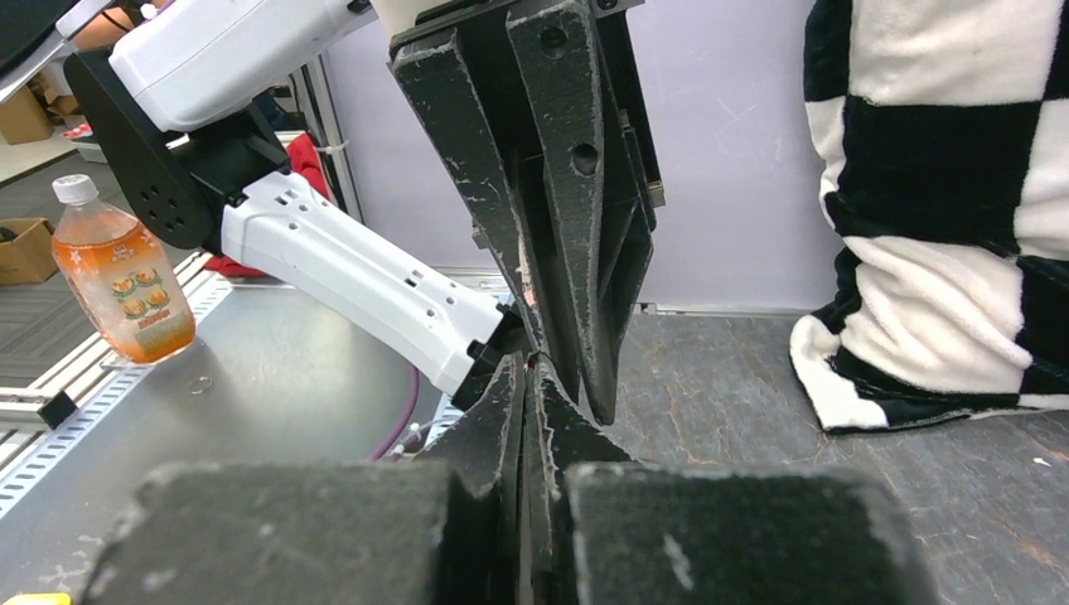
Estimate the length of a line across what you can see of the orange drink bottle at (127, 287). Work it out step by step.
Actual size ≈ 20.0 cm
Edges: (64, 176), (166, 355)
Size in pixels = √((166 - 64)² + (355 - 176)²) = 206 px
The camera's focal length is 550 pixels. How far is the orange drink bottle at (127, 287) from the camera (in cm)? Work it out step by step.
Distance = focal length × actual size / size in pixels = 550 × 20.0 / 206 = 53.4 cm
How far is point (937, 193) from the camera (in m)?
0.418
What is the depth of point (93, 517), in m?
0.446
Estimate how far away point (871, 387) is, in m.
0.493
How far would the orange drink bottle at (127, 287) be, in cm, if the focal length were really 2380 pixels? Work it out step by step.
Distance = focal length × actual size / size in pixels = 2380 × 20.0 / 206 = 231.1 cm
